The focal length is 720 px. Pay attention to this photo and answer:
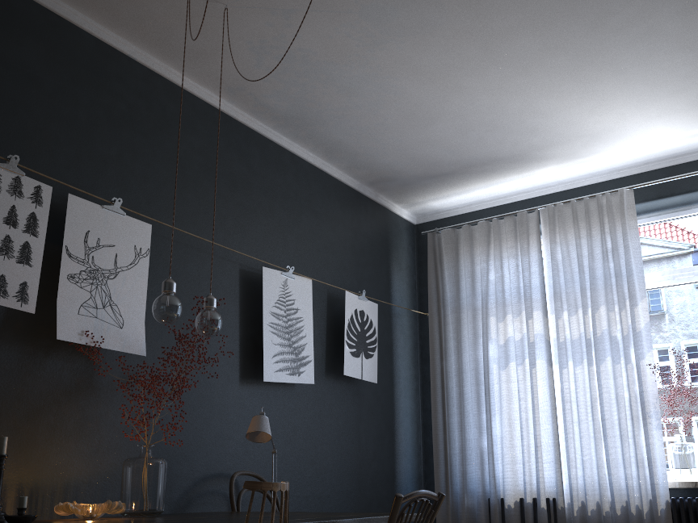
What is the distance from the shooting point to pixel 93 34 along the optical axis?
11.6ft

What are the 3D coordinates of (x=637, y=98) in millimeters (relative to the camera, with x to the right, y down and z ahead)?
(1686, -952, 4178)

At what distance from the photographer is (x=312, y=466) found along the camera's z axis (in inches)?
170

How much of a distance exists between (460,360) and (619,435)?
1251 mm

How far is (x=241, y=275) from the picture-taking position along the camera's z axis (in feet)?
13.5

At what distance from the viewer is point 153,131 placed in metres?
3.75

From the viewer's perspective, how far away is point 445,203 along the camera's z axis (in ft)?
18.8

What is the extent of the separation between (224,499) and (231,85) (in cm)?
225

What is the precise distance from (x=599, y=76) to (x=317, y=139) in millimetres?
1759

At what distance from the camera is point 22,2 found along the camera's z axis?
3.24m

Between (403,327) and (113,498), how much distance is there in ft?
9.40

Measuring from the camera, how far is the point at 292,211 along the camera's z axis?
4.62 meters

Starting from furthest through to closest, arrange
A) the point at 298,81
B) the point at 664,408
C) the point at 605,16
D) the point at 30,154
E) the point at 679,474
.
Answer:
the point at 664,408 → the point at 679,474 → the point at 298,81 → the point at 605,16 → the point at 30,154

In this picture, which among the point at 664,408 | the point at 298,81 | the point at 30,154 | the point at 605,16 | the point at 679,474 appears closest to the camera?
the point at 30,154

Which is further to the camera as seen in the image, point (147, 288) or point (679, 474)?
point (679, 474)

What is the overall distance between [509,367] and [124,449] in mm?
2832

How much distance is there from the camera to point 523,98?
13.7ft

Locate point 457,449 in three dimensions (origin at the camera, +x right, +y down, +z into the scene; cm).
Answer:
(78, 135, 509)

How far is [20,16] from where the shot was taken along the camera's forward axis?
322cm

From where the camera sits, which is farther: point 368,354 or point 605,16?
point 368,354

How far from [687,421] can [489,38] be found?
105 inches

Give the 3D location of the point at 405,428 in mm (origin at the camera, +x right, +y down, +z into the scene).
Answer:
(420, 1248, 5308)

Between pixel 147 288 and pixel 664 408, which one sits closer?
pixel 147 288
